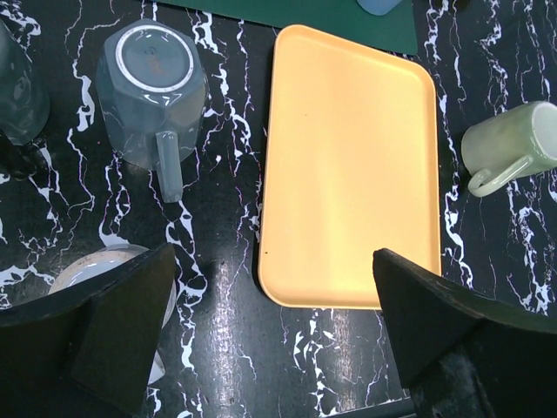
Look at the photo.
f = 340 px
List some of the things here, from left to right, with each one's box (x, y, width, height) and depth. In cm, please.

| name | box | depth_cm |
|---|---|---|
| blue cup | [96, 19, 111, 184] | 21.2 |
| dark green mat | [158, 0, 259, 55] | 44.5 |
| yellow tray | [258, 25, 182, 284] | 38.5 |
| light green mug | [461, 101, 96, 96] | 38.4 |

